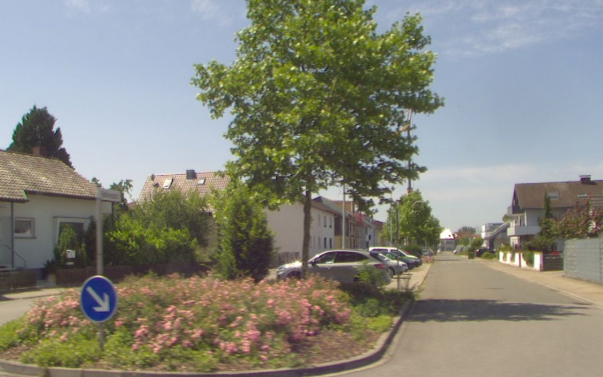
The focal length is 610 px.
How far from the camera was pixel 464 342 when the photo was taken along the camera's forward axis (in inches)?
448

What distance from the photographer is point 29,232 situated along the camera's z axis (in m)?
29.4

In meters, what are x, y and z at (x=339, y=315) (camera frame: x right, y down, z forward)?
(0.70, 2.31, 11.59)

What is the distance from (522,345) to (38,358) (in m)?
7.94

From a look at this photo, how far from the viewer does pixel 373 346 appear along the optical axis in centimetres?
981

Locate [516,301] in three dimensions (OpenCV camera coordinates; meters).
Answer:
(7.02, 3.60, 20.76)

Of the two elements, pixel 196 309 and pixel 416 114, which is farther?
pixel 416 114

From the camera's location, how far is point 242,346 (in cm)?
826

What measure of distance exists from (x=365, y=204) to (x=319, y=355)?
1065 cm

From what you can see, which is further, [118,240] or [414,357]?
[118,240]

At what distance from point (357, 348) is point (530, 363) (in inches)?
98.1

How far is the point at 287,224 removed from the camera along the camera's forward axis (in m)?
70.3

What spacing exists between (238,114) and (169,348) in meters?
14.0

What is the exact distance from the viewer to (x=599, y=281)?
28272 millimetres

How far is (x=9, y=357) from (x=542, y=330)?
10075 millimetres

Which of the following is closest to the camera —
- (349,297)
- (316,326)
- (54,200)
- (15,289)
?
(316,326)

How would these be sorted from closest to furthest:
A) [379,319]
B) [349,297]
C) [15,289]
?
[379,319] < [349,297] < [15,289]

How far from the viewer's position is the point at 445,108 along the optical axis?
17.4 metres

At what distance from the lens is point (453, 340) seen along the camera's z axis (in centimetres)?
1165

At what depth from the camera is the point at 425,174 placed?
61.8 ft

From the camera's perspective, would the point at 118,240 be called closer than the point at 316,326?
No

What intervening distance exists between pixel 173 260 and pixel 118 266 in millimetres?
4684

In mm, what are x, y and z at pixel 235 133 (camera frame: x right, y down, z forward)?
(-2029, -1596, 18513)
